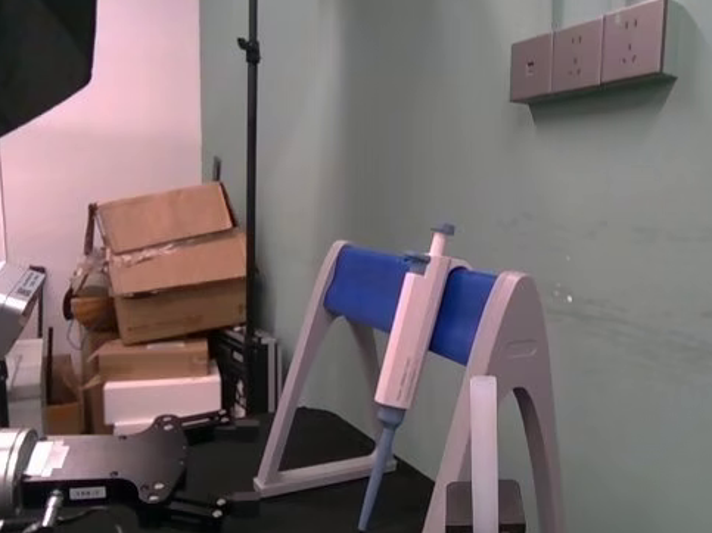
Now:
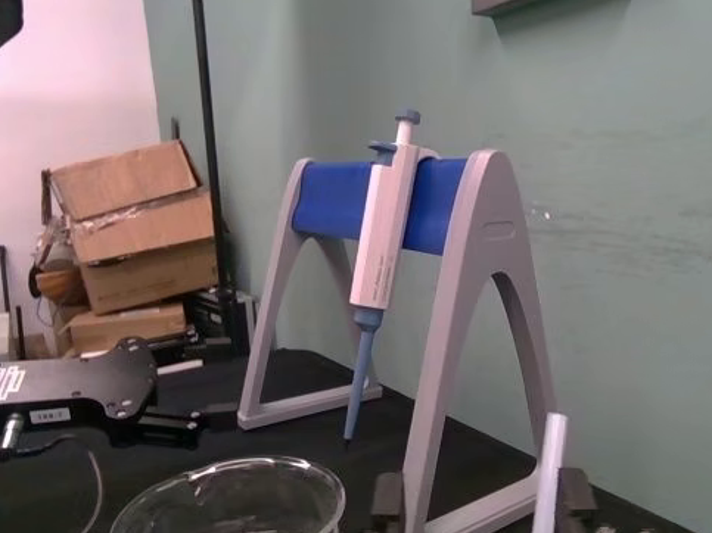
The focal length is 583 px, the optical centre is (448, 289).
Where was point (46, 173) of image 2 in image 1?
[93, 206]
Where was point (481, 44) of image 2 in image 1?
[516, 129]
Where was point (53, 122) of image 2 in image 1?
[104, 154]
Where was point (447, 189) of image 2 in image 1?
[475, 303]
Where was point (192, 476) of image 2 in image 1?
out of view
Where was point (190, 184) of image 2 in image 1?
[227, 225]
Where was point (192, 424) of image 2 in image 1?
[217, 512]
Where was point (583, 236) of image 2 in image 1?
[603, 323]
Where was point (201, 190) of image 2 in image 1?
[236, 231]
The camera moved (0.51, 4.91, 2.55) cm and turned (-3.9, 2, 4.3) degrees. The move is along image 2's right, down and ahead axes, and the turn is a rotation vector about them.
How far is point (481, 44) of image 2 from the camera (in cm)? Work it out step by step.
Same point in image 1: (516, 129)
Lens distortion: small
With the camera's turn undone = (516, 129) rotated by (3.9, -2, -4.3) degrees = (483, 82)
Shift in y = 82 - 44 = 38 px
Pixels from centre = 82 - 289 = -207 px
Depth = (focal length * move down - pixels from centre * move ahead) / shift = (583 * 4.91 - (-207) * 2.55) / 38 = (2862.53 - (-527.85)) / 38 = 3390.38 / 38 = 89.2 cm
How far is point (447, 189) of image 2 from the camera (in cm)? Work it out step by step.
Same point in image 1: (475, 303)
Lens distortion: small
With the camera's turn undone = (475, 303) rotated by (3.9, -2, -4.3) degrees = (454, 262)
Shift in y = 262 - 189 = 73 px
Pixels from centre = 262 - 289 = -27 px
Depth = (focal length * move down - pixels from centre * move ahead) / shift = (583 * 4.91 - (-27) * 2.55) / 73 = (2862.53 - (-68.85)) / 73 = 2931.38 / 73 = 40.2 cm
